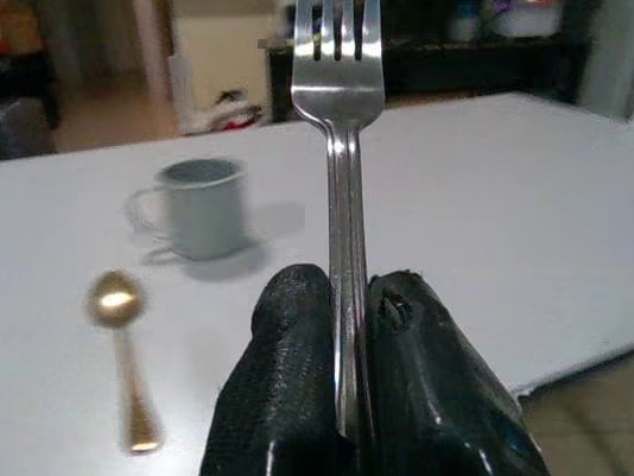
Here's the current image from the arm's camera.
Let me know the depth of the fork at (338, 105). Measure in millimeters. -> 126 mm
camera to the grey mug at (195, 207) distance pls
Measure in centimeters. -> 39.2 cm
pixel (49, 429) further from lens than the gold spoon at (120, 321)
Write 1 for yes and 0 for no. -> 0
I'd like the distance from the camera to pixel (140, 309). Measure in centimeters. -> 35.9 cm
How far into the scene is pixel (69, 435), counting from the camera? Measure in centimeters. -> 26.7 cm
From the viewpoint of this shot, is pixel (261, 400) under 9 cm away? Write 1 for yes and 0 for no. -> 1
